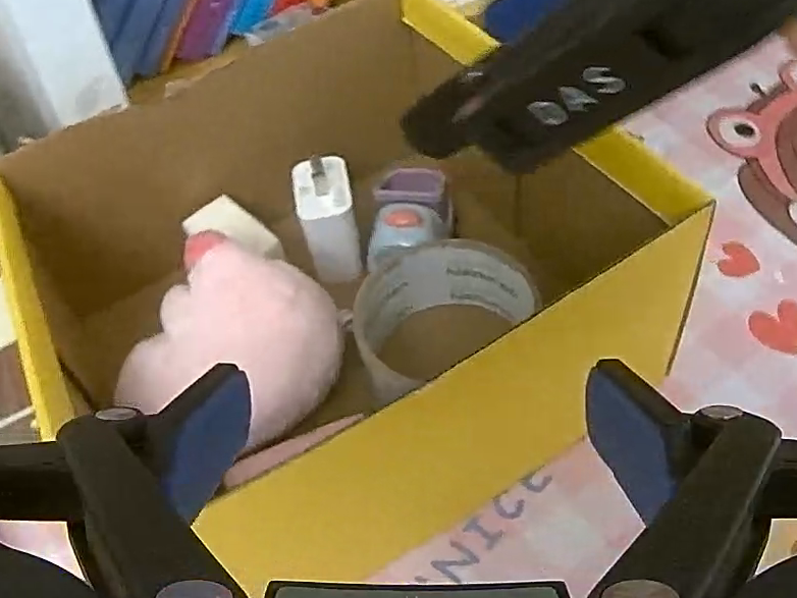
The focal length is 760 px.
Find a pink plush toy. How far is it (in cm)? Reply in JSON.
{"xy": [245, 310], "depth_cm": 29.7}
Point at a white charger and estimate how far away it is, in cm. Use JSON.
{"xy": [324, 204], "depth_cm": 37.1}
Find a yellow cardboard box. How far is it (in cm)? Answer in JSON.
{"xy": [87, 209], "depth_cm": 35.7}
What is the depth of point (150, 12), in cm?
45.9
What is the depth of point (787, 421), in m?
0.315
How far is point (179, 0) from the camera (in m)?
0.465
